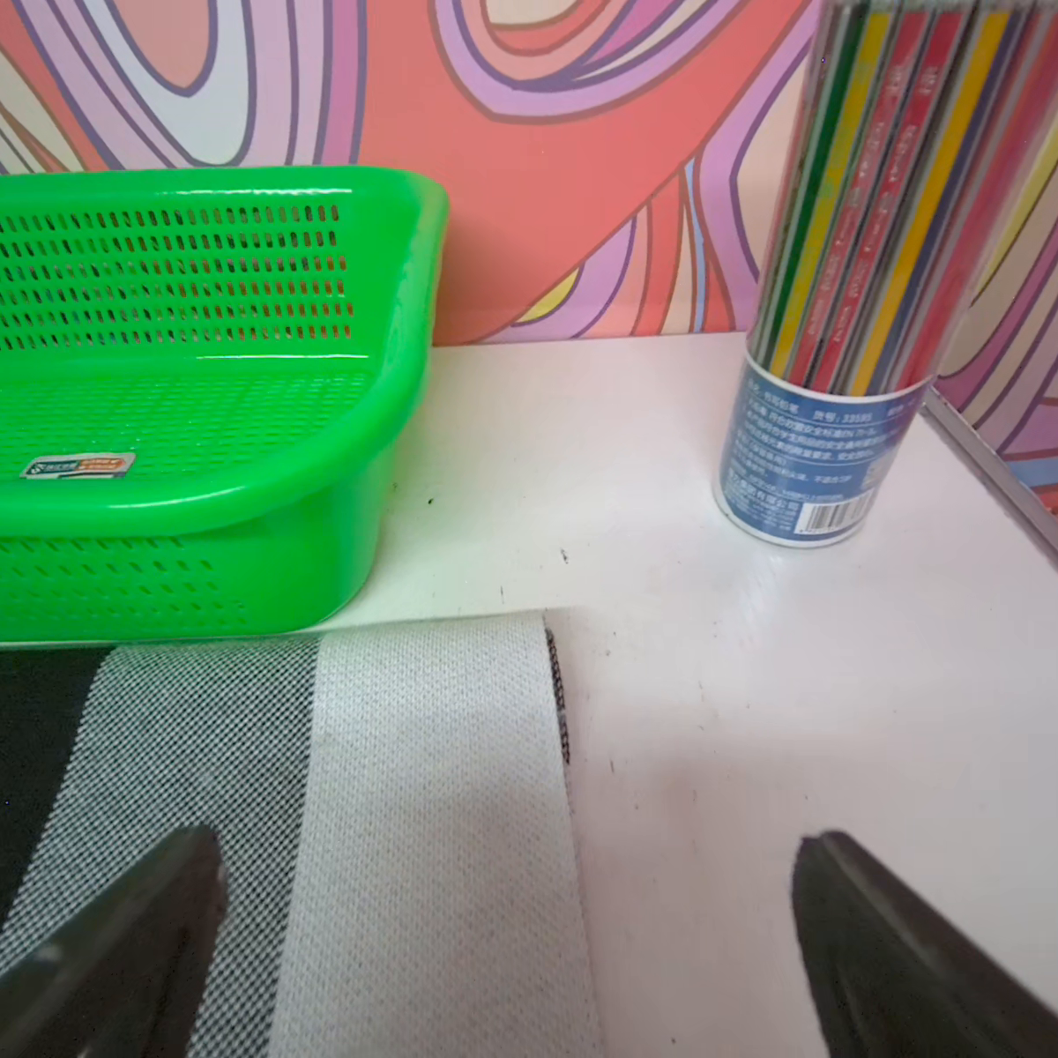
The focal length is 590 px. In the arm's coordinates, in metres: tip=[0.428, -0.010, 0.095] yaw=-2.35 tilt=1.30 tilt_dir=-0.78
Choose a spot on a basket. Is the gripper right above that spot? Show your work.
Basket: at (187, 324)
Spot straight below the gripper: (529, 997)
Gap right in the image ~ -0.210 m
Gap up in the image ~ 0.310 m
Image right, in the arm's axes = (cos(yaw), sin(yaw)) = (cos(-2.35), sin(-2.35)) = (-0.703, -0.711)
Image up, in the arm's axes = (-sin(yaw), cos(yaw)) = (0.711, -0.703)
Move = gap right * image right + gap up * image up = -0.210 * (-0.703, -0.711) + 0.310 * (0.711, -0.703) = (0.368, -0.069) m
New position = tip + move = (0.428, -0.010) + (0.368, -0.069) = (0.796, -0.079) m
Length of the move = sqrt(0.368**2 + (-0.069)**2) = 0.374 m
Lined up (within 0.02 m)? 0.374 >= 0.02, so no
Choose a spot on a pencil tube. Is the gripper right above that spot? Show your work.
Pencil tube: at (833, 376)
Spot straight below the gripper: (529, 997)
Gap right in the image ~ 0.108 m
Gap up in the image ~ 0.152 m
Image right, in the arm's axes = (cos(yaw), sin(yaw)) = (cos(-2.35), sin(-2.35)) = (-0.703, -0.711)
Image up, in the arm's axes = (-sin(yaw), cos(yaw)) = (0.711, -0.703)
Move = gap right * image right + gap up * image up = 0.108 * (-0.703, -0.711) + 0.152 * (0.711, -0.703) = (0.032, -0.184) m
New position = tip + move = (0.428, -0.010) + (0.032, -0.184) = (0.460, -0.194) m
Length of the move = sqrt(0.032**2 + (-0.184)**2) = 0.187 m
Lined up (within 0.02 m)? 0.187 >= 0.02, so no
